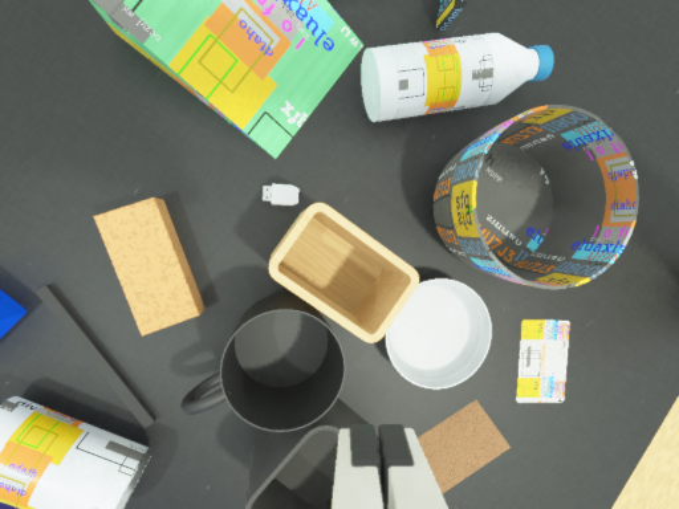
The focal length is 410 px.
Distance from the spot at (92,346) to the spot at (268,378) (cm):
15.2
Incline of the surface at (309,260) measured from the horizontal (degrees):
0
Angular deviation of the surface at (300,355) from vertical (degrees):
90
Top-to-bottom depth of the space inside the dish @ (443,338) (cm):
2.4
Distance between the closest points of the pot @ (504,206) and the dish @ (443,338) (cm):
1.8
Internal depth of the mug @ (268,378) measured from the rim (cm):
8.1
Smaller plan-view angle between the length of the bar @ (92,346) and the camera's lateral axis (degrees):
56
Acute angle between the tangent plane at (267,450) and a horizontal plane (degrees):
90
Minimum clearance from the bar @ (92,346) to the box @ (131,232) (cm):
4.4
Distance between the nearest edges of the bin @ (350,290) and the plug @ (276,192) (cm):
0.9
